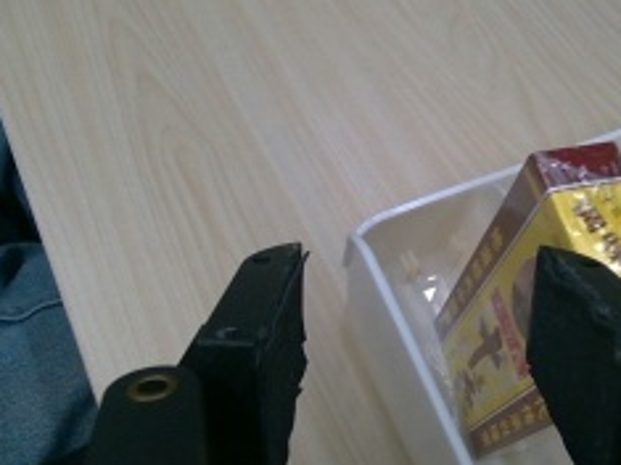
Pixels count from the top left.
distance from camera to the yellow box located at (x=611, y=231) (inches): 5.0
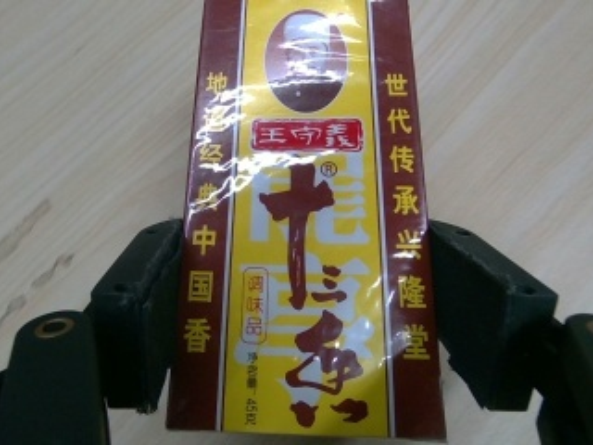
distance from camera to the packet located at (x=304, y=223) (inches): 3.3
